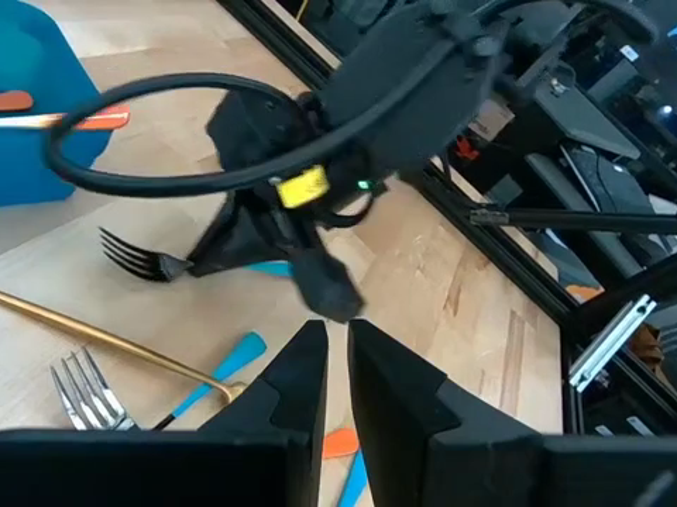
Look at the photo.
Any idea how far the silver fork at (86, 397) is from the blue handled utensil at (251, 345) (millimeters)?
114 millimeters
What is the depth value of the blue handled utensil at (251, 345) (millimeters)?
324 millimeters
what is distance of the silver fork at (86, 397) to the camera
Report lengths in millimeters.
247 millimeters
